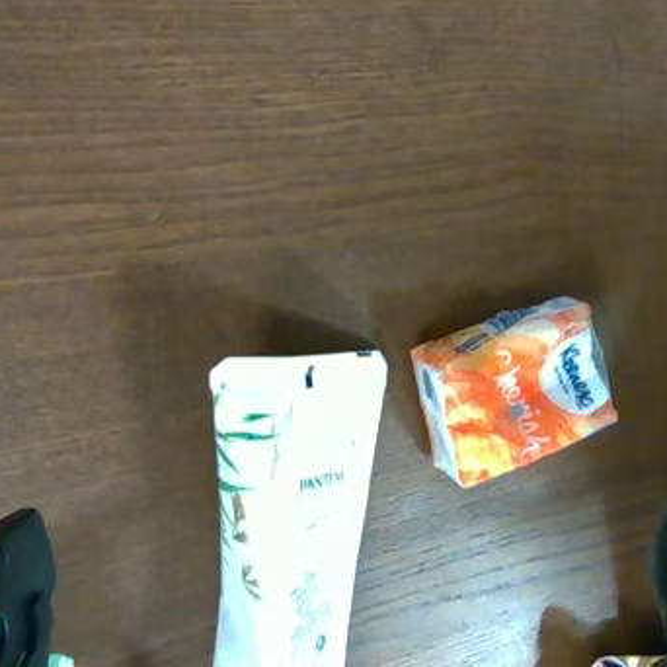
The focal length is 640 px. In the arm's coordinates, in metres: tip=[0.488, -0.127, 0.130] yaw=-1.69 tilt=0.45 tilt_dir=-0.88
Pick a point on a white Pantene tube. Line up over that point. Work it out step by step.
White Pantene tube: pixel (297, 404)
Where the gripper would land: (244, 385)
Error right in the image ~ 0.018 m
Error up in the image ~ -0.010 m
Image right, in the arm's axes = (cos(yaw), sin(yaw)) = (cos(-1.69), sin(-1.69)) = (-0.119, -0.993)
Image up, in the arm's axes = (-sin(yaw), cos(yaw)) = (0.993, -0.119)
Move = error right * image right + error up * image up = 0.018 * (-0.119, -0.993) + (-0.010) * (0.993, -0.119) = (-0.012, -0.017) m
Target = tip + move = (0.488, -0.127) + (-0.012, -0.017) = (0.476, -0.144) m
Distance to move = sqrt((-0.012)**2 + (-0.017)**2) = 0.021 m
Lined up before the move (within 0.02 m)? 0.021 >= 0.02, so no
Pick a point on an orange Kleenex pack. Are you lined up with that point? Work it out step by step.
Orange Kleenex pack: pixel (513, 383)
Where the gripper would land: (244, 385)
Error right in the image ~ 0.101 m
Error up in the image ~ -0.008 m
Image right, in the arm's axes = (cos(yaw), sin(yaw)) = (cos(-1.69), sin(-1.69)) = (-0.119, -0.993)
Image up, in the arm's axes = (-sin(yaw), cos(yaw)) = (0.993, -0.119)
Move = error right * image right + error up * image up = 0.101 * (-0.119, -0.993) + (-0.008) * (0.993, -0.119) = (-0.020, -0.099) m
Target = tip + move = (0.488, -0.127) + (-0.020, -0.099) = (0.468, -0.226) m
Distance to move = sqrt((-0.020)**2 + (-0.099)**2) = 0.101 m
Lined up (within 0.02 m)? 0.101 >= 0.02, so no
